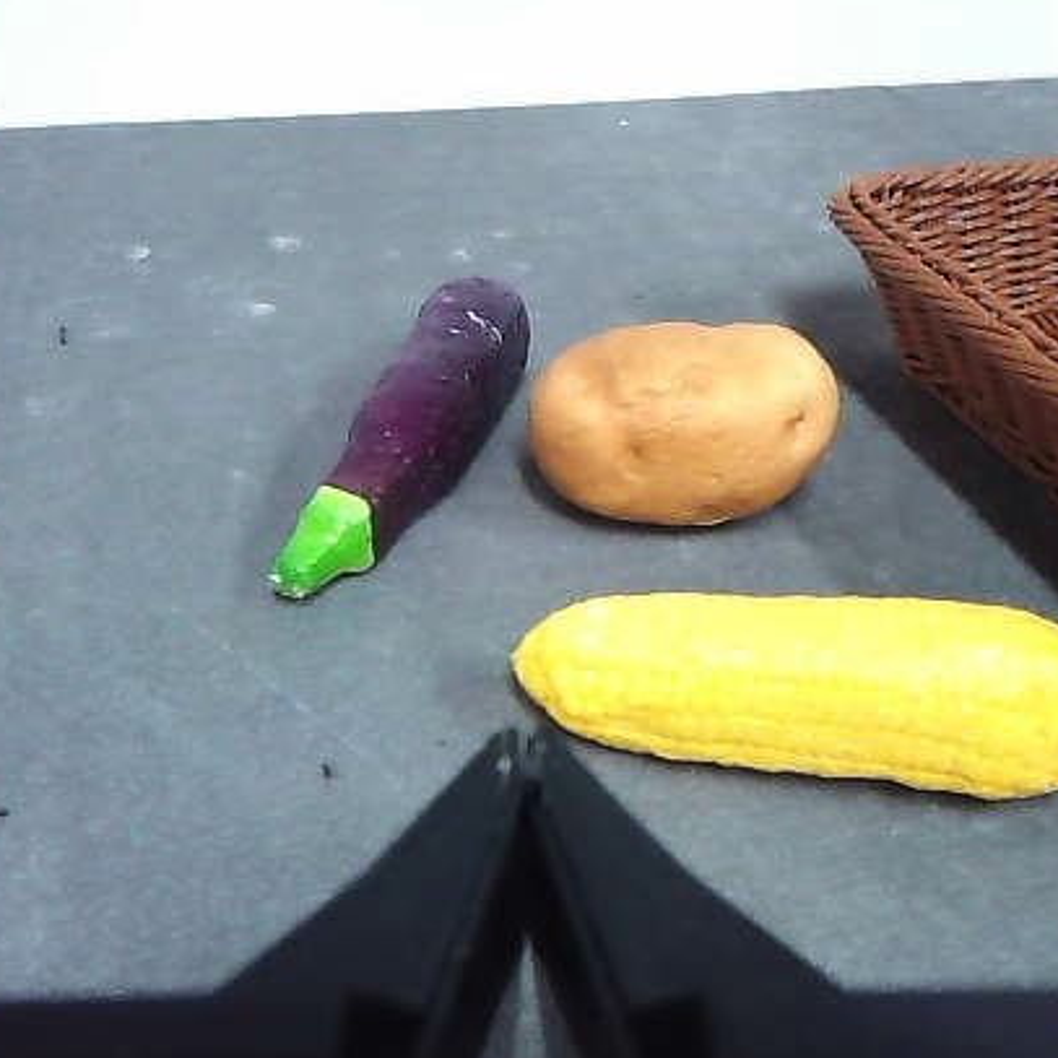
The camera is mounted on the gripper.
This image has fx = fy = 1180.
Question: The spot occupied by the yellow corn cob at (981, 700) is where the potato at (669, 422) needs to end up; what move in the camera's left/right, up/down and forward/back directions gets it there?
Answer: Right by 2.2 in, down by 2.6 in, back by 3.1 in

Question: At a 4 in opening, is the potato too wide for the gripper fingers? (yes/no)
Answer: No

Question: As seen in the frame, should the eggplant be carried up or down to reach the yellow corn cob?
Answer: Down

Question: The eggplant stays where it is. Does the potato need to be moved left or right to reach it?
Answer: Left

